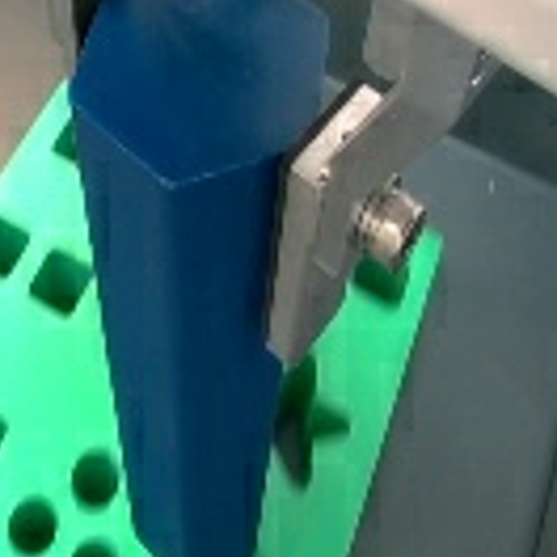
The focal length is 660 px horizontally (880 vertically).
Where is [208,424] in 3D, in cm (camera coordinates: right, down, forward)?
(-1.7, 2.6, 15.7)

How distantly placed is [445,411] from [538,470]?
0.167ft

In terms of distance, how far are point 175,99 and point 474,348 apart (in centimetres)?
31.1

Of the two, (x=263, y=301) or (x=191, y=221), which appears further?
(x=263, y=301)

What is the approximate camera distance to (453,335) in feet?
1.313

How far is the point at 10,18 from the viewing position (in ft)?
1.592

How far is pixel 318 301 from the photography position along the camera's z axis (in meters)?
0.128

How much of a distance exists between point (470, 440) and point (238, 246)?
278mm

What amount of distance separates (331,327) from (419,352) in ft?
0.267

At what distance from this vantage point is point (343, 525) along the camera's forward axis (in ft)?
0.940

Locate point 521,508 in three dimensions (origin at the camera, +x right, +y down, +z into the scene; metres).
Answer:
(0.123, 0.090, 0.356)

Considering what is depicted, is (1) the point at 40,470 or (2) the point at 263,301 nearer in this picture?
(2) the point at 263,301

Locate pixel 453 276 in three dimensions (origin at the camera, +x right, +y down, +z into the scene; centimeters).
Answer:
(10.3, 0.0, 41.9)

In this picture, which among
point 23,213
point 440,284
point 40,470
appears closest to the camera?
point 40,470

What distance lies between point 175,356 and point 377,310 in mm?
214

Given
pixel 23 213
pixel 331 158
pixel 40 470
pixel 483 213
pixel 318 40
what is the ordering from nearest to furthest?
1. pixel 331 158
2. pixel 318 40
3. pixel 40 470
4. pixel 23 213
5. pixel 483 213

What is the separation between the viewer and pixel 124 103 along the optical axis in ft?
0.388

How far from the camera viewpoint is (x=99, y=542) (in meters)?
0.269

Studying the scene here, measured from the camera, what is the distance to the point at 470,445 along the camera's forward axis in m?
0.369

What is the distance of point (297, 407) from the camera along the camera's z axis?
350 millimetres

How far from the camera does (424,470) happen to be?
359 millimetres
